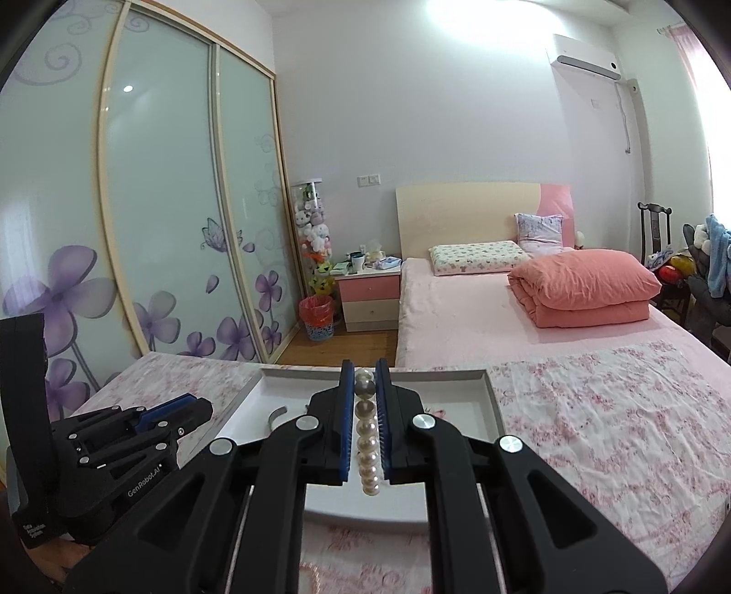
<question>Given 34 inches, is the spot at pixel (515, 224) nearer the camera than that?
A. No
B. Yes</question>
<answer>A. No</answer>
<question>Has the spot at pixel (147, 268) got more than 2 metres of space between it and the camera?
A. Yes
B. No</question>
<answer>B. No</answer>
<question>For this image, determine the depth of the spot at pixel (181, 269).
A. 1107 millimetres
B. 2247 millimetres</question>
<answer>A. 1107 millimetres</answer>
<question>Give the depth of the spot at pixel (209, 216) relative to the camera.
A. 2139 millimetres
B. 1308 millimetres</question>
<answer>B. 1308 millimetres</answer>
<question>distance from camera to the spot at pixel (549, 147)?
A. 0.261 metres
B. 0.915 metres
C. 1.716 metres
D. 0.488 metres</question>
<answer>C. 1.716 metres</answer>
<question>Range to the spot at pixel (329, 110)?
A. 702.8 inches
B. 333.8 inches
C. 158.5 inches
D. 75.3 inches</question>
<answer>D. 75.3 inches</answer>
